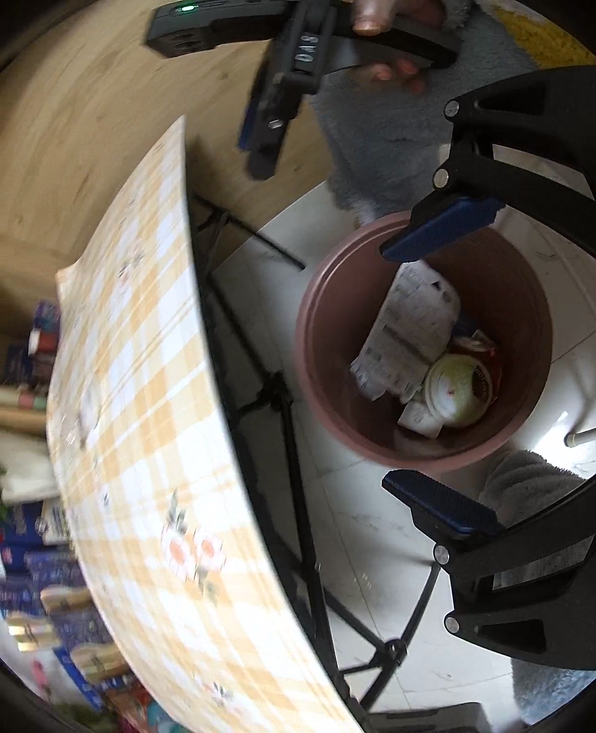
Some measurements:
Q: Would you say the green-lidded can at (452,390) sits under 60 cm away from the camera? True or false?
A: True.
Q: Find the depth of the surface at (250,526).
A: Around 11.3 cm.
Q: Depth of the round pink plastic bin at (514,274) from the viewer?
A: Around 20.8 cm.
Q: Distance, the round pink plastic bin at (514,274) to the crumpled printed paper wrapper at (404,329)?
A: Around 14.3 cm.
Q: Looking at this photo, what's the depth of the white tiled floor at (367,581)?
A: Around 52.0 cm.
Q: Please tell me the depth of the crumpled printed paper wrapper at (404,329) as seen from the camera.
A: Around 31.0 cm.
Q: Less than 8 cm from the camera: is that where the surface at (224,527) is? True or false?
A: False.
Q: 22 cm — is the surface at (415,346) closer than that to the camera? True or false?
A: False.
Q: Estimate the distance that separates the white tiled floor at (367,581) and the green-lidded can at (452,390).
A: Around 53.1 cm.
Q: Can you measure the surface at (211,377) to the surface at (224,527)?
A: Around 7.8 cm.
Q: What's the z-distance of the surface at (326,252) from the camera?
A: Around 72.2 cm.
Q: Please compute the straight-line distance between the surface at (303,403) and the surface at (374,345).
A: Around 41.7 cm.
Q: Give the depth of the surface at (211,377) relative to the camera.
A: Around 14.1 cm.
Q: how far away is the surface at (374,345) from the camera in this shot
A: Around 29.7 cm.
